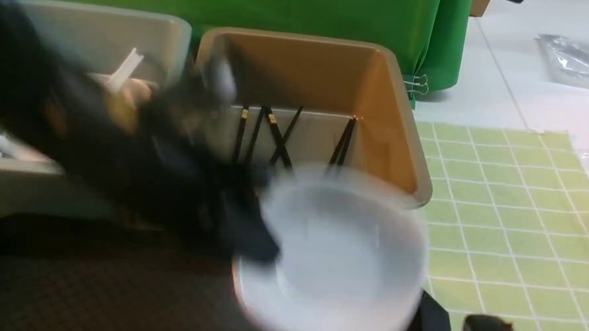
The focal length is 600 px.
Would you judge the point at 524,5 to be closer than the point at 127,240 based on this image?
No

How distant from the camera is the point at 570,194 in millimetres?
700

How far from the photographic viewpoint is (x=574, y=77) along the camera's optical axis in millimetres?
964

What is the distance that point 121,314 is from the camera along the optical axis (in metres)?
0.51

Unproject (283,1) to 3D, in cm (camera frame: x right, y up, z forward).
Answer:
(-1.2, 19.3, 72.4)

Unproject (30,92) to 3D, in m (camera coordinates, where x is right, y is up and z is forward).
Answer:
(-0.130, 0.036, 0.309)

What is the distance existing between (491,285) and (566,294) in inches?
2.93

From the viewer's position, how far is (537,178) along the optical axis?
72.4cm

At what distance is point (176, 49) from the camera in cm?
70.2

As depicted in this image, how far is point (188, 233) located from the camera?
0.34 metres

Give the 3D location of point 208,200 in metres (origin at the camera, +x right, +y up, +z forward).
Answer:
(-0.048, -0.020, 0.339)

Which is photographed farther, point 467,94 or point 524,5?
point 524,5

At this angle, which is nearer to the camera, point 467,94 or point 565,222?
point 565,222

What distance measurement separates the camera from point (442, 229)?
633mm

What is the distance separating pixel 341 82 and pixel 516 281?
0.32m

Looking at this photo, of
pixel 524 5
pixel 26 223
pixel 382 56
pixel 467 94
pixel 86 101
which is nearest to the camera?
pixel 86 101

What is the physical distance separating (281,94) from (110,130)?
1.490 feet

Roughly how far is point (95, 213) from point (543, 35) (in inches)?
34.79

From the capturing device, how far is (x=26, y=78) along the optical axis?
12.13 inches

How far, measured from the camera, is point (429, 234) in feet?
2.05

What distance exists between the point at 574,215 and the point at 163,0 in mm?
539

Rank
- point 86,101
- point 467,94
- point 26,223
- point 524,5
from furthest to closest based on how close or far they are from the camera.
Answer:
point 524,5
point 467,94
point 26,223
point 86,101

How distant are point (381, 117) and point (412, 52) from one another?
12.6 cm
